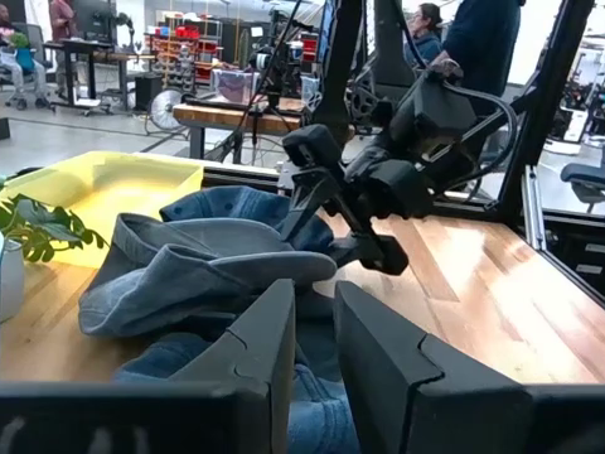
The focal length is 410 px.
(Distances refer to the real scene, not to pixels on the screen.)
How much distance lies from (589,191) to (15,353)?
4119 millimetres

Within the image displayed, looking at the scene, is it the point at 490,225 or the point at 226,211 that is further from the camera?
the point at 490,225

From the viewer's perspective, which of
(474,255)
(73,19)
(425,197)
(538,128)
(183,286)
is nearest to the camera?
(183,286)

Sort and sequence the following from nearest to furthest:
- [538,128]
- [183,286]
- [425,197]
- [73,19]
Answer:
[183,286] < [425,197] < [538,128] < [73,19]

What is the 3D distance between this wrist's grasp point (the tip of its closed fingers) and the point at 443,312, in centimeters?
38.9

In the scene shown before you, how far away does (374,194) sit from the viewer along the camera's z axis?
1.439 ft

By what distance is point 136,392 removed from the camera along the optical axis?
34 millimetres

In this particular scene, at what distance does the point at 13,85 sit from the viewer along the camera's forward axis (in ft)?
14.42

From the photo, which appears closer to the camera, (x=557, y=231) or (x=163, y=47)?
(x=557, y=231)

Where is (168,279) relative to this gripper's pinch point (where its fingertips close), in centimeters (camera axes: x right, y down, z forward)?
(-10.2, 1.8, 18.1)

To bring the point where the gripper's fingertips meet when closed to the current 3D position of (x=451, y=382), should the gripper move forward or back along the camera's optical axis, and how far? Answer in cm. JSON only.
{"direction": "back", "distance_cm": 5.1}

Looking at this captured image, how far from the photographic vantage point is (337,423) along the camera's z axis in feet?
0.78

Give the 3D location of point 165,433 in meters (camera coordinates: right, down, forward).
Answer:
(-0.012, 0.018, 0.035)

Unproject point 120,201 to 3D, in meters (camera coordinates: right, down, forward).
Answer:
(-0.288, -0.041, 0.631)

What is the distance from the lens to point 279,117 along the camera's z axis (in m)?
1.82

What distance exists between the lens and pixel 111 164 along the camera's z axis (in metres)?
0.68

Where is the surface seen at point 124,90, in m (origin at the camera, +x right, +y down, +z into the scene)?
(-2.109, -1.615, 4.723)

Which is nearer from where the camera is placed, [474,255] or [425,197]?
[425,197]

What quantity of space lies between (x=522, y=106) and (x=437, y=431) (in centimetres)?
78.4

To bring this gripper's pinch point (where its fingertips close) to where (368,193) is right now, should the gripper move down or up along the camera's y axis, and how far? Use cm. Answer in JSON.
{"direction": "up", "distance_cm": 5.6}

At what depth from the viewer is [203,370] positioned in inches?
2.38

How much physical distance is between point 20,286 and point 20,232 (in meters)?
0.05

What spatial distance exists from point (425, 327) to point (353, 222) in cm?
13.2

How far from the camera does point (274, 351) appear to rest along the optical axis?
6.7 cm

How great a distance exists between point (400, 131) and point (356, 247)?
0.427 feet

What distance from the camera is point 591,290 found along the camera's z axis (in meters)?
0.56
